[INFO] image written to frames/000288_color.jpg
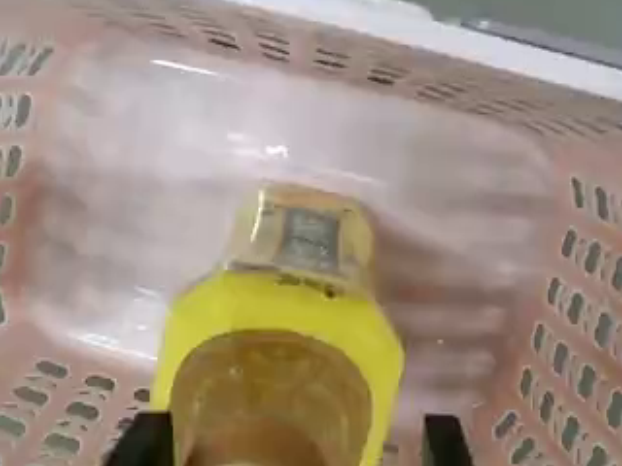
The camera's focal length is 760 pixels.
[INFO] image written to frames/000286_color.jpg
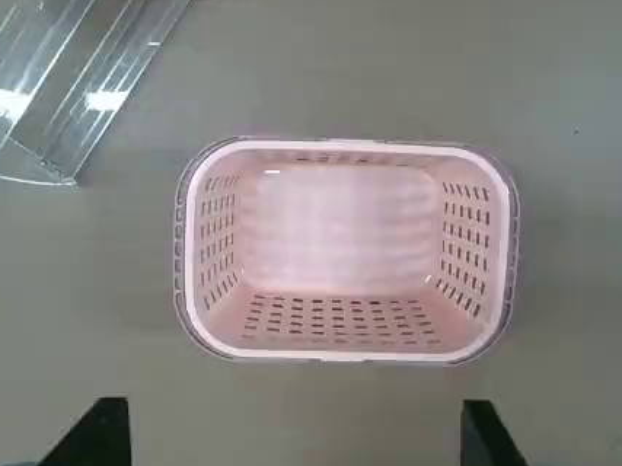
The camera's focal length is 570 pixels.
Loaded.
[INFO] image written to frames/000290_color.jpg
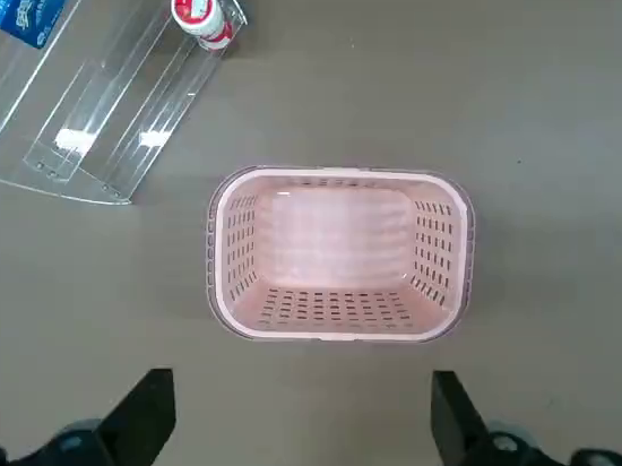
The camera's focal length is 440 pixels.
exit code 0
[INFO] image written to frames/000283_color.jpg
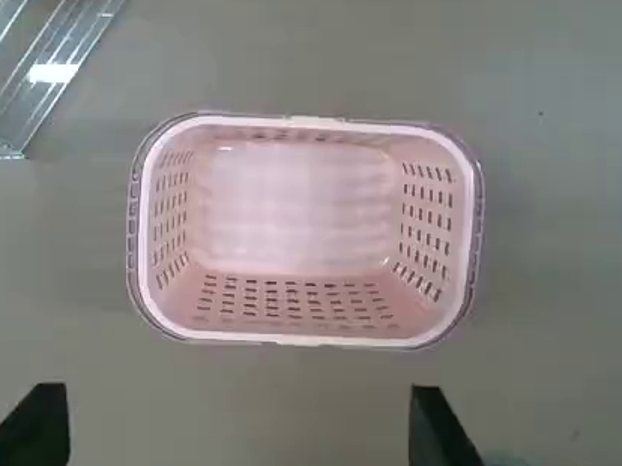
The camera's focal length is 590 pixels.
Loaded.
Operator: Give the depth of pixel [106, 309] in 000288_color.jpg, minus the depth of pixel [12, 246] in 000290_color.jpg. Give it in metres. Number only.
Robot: -0.310
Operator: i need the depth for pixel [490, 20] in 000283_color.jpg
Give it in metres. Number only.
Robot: 0.654
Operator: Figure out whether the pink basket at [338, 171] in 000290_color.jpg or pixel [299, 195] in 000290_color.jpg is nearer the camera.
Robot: pink basket at [338, 171] in 000290_color.jpg
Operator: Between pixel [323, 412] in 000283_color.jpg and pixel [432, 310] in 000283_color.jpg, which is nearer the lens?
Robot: pixel [432, 310] in 000283_color.jpg
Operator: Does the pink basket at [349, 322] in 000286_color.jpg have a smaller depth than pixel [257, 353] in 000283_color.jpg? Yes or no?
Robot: Yes
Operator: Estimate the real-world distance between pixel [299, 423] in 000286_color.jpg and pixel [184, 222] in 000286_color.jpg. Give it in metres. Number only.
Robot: 0.335
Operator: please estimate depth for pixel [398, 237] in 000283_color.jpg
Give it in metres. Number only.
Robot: 0.663
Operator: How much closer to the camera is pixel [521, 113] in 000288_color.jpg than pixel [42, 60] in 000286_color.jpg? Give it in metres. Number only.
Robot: 0.356
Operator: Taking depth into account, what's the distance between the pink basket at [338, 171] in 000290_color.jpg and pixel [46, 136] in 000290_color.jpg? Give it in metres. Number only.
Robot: 0.445
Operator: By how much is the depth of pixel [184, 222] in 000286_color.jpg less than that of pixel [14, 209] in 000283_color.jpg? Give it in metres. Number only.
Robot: 0.149
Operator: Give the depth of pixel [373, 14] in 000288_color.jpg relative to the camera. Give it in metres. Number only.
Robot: 0.172
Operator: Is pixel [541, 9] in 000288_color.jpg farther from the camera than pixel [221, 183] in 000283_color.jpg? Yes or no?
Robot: No
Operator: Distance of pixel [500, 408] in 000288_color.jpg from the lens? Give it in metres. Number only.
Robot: 0.352
